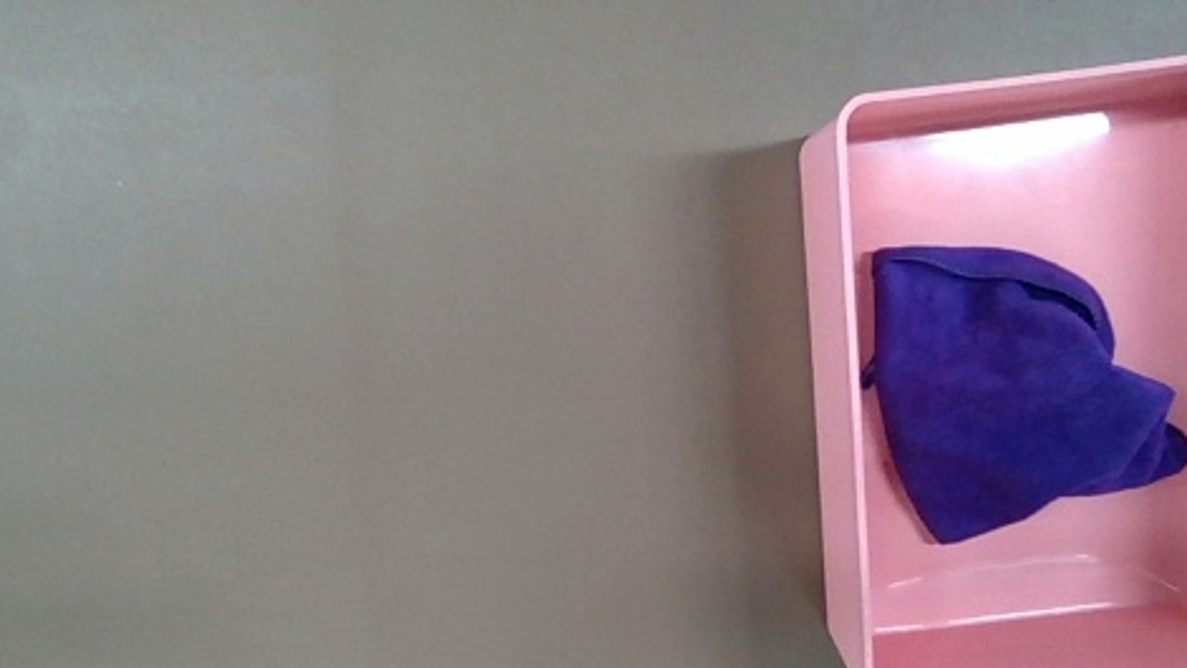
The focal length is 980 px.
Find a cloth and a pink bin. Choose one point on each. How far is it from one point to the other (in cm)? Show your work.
Cloth: at (1011, 409), depth ≈ 52.1 cm
Pink bin: at (1163, 175), depth ≈ 54.1 cm
Gap across the image ≈ 16.4 cm
Depth gap = 54.1 − 52.1 = 2.0 cm
Distance = √(gap across the image² + depth gap²) = √(16.4² + 2.0²) = 16.5 cm
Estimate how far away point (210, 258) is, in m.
0.552
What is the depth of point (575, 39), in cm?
52.9
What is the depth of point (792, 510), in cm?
58.3
